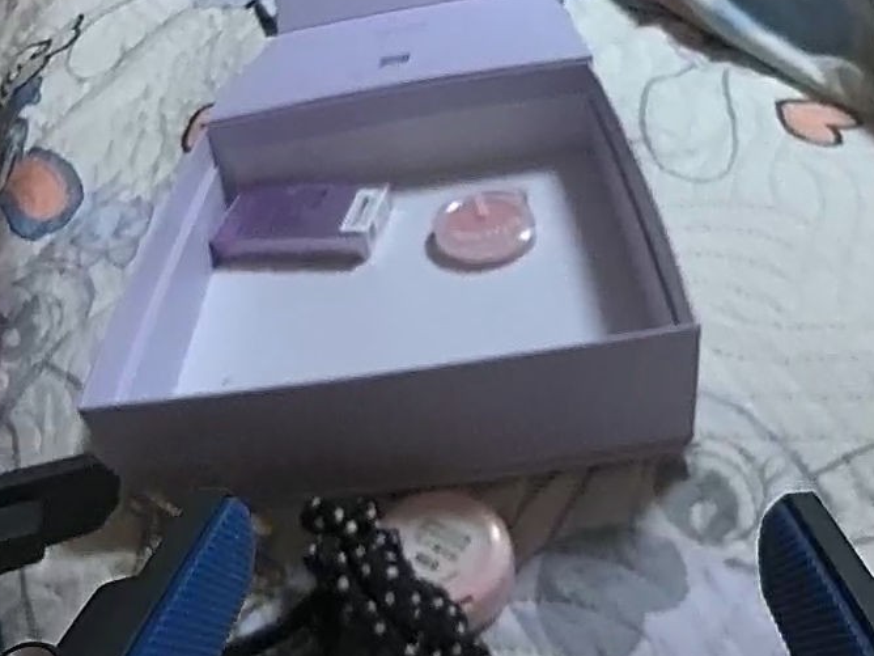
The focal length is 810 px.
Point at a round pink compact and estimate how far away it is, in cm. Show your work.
Position in the image: (480, 231)
Opposite edges: (428, 238), (534, 223)
Span in the image = sqrt((534 - 428)^2 + (238 - 223)^2) = 107 px
Real span ≈ 5.3 cm
Distance = focal length * real span / span in the image = 810 * 5.3 / 107 = 40.1 cm
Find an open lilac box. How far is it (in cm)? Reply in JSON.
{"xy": [391, 401], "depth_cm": 26.2}
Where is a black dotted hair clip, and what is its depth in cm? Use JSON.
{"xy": [420, 625], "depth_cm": 22.1}
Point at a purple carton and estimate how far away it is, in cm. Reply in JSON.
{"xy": [296, 224], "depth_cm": 40.6}
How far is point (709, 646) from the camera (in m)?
0.242
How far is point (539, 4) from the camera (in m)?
0.556
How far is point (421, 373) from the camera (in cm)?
25.6
